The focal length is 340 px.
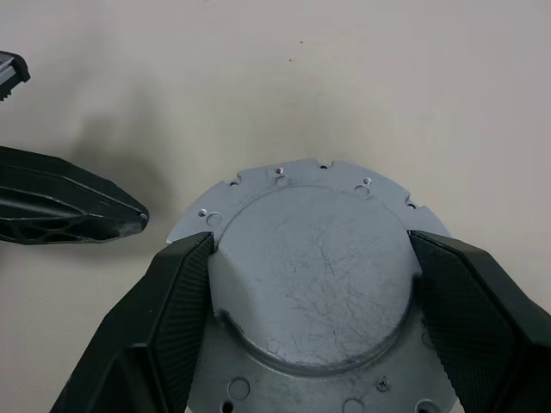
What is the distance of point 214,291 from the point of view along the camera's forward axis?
88mm

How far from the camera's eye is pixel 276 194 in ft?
0.34

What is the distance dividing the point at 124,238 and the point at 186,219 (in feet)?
0.18

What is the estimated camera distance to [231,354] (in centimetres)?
8.2

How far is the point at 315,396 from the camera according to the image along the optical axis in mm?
76

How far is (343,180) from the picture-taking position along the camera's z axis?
0.362 ft

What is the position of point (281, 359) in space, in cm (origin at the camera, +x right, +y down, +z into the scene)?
(0.2, 3.5, 7.8)

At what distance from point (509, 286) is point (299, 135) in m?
0.12

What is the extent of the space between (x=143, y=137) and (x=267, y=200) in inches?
4.04

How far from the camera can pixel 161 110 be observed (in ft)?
0.60

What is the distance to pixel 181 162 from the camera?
16.5 cm

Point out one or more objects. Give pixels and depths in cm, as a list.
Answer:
- lid (310,274): 8.9 cm

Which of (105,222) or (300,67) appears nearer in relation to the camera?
(105,222)

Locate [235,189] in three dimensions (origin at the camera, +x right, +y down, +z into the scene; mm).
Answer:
(-12, -6, 110)

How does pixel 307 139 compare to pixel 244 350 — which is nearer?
pixel 244 350

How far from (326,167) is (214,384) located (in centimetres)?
7.2

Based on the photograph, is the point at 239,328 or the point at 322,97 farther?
the point at 322,97

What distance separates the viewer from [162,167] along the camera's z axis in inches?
6.45
